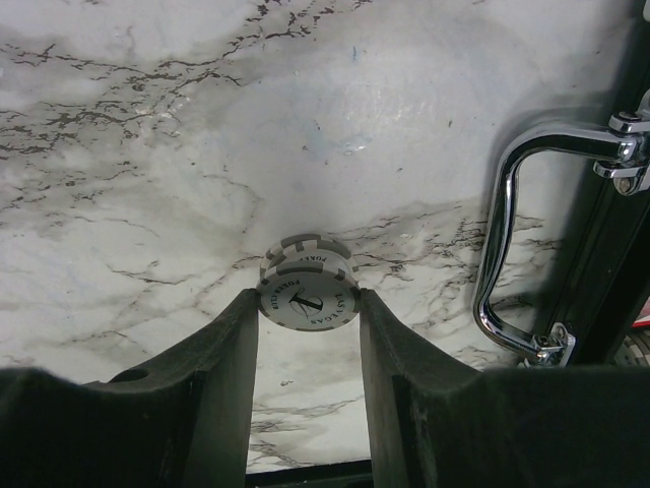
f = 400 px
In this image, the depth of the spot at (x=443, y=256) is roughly 18.1 cm.
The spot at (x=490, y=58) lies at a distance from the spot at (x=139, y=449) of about 14.2 cm.
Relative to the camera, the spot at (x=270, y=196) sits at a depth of 15.1 cm.
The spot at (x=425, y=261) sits 18.1 cm from the camera.
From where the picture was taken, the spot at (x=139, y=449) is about 5.4 cm away.
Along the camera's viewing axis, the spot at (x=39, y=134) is 12.7 cm out.
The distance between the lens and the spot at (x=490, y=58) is 13.0 cm.
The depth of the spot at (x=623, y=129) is 11.9 cm.
